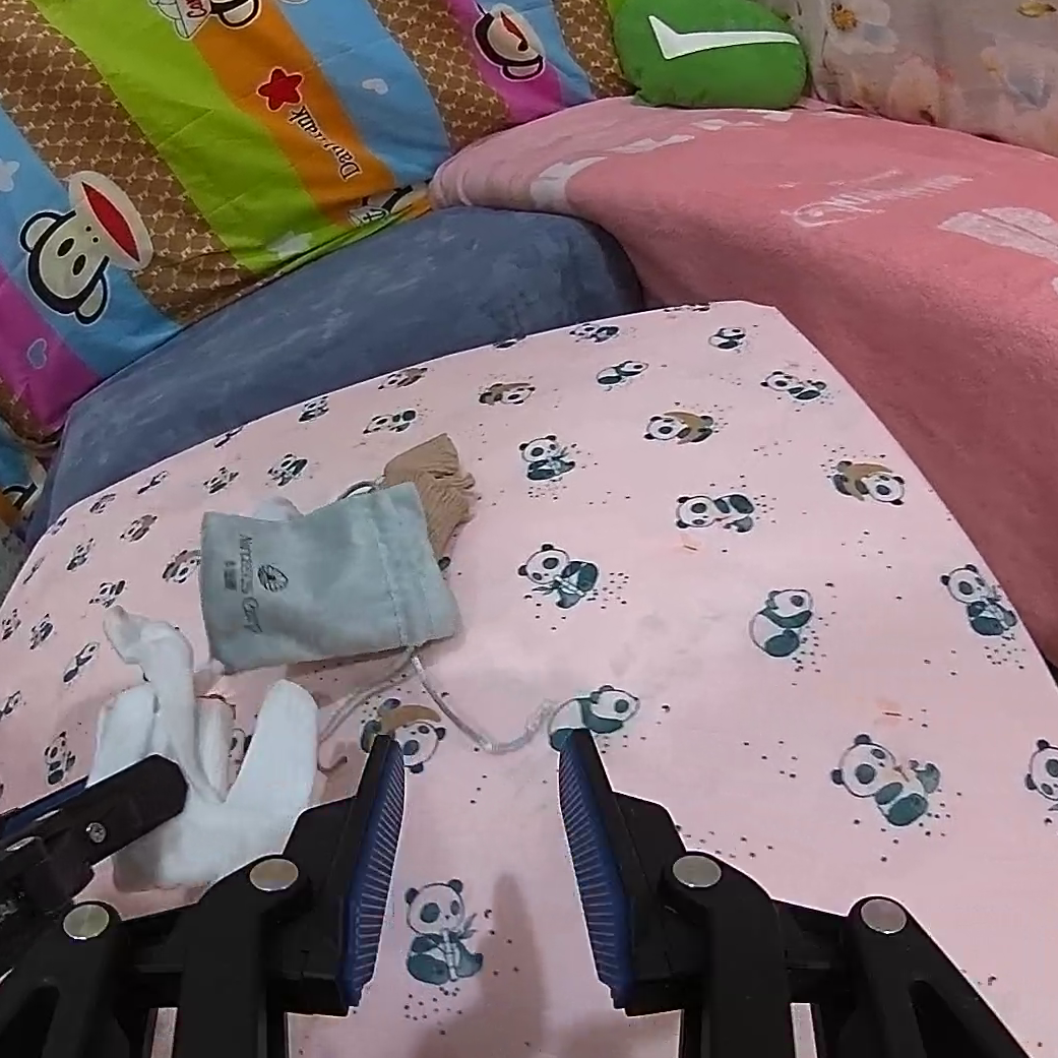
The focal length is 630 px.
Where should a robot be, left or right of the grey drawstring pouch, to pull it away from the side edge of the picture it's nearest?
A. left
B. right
B. right
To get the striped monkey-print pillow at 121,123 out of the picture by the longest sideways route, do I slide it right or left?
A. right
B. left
A. right
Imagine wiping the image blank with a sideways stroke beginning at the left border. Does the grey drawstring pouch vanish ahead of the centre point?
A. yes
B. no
A. yes
